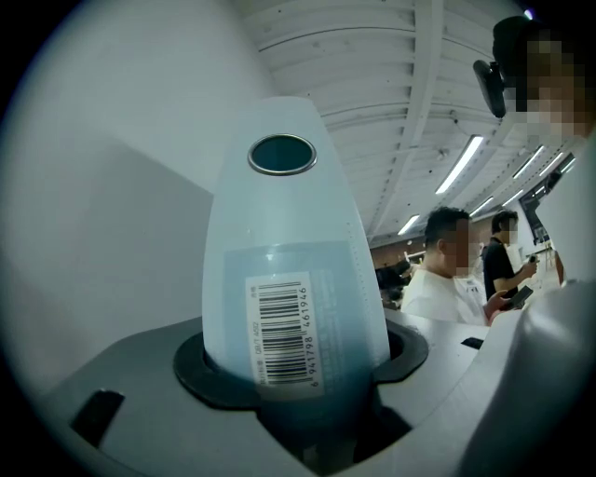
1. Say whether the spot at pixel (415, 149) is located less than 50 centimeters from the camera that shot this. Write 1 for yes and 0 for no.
0
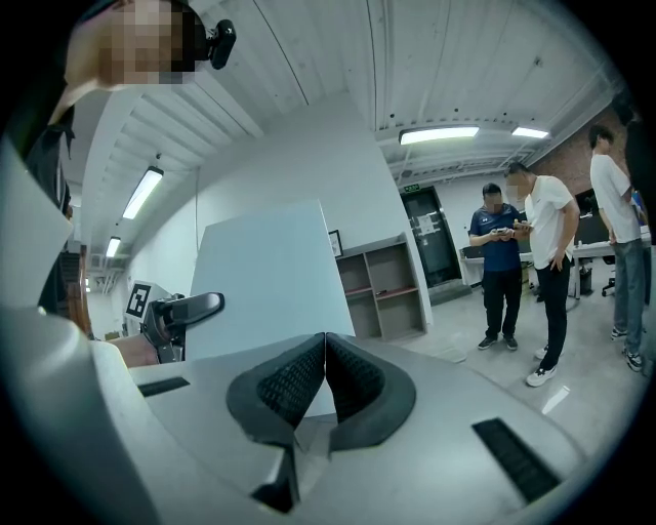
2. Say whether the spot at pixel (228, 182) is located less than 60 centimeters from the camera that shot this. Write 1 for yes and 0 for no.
0
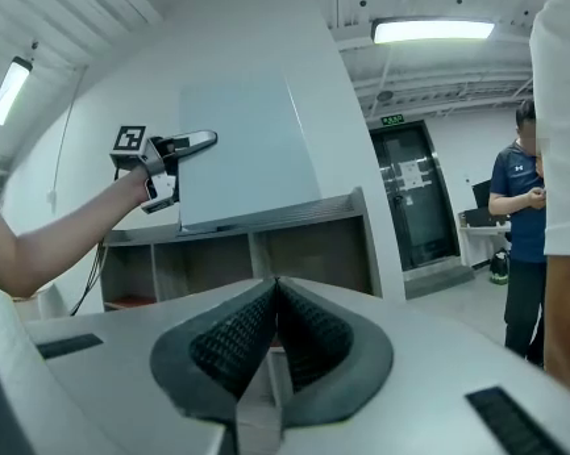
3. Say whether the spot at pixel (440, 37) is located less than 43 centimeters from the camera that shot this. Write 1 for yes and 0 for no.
0
